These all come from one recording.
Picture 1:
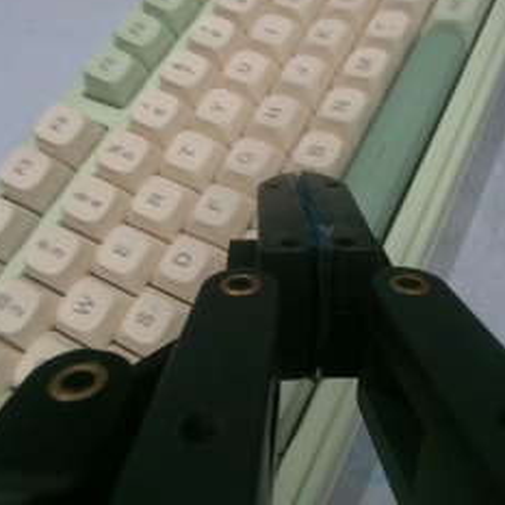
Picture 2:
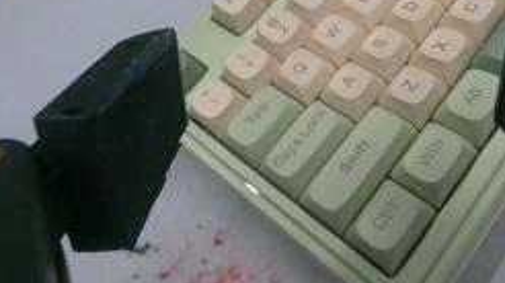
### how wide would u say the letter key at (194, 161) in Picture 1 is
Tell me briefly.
Probably around 0.7 inches.

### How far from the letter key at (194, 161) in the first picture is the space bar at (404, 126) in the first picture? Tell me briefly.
Around 2.6 inches.

